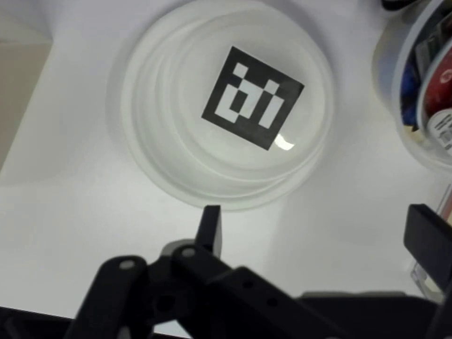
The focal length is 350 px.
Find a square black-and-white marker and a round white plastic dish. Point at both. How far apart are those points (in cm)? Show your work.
Square black-and-white marker: at (254, 95), depth ≈ 23.8 cm
Round white plastic dish: at (183, 175), depth ≈ 26.4 cm
Difference in the image plane ≈ 7.7 cm
Depth difference = 26.4 − 23.8 = 2.6 cm
Total distance = √(difference in the image plane² + depth difference²) = √(7.7² + 2.6²) = 8.1 cm
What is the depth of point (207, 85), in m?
0.240
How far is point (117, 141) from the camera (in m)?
0.261
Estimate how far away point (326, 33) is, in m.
0.234
